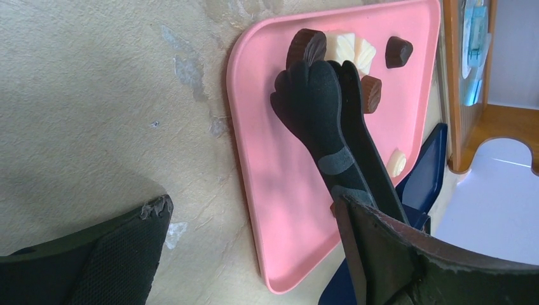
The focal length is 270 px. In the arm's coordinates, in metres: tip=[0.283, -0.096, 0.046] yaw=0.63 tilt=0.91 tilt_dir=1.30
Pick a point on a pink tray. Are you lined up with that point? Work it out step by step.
Pink tray: at (292, 220)
Where the gripper would land, going straight down: (220, 181)
Gap right in the picture: about 0.071 m
Gap up in the picture: about -0.058 m
Picture right, in the arm's axes = (cos(yaw), sin(yaw)) = (cos(0.63), sin(0.63)) = (0.808, 0.589)
Picture up, in the arm's axes = (-sin(yaw), cos(yaw)) = (-0.589, 0.808)
Move = gap right * picture right + gap up * picture up = 0.071 * (0.808, 0.589) + (-0.058) * (-0.589, 0.808) = (0.092, -0.005) m
Goal = tip + move = (0.283, -0.096) + (0.092, -0.005) = (0.375, -0.101) m
Distance to move = sqrt(0.092^2 + (-0.005)^2) = 0.092 m
Lined up (within 0.02 m)? 0.092 >= 0.02, so no
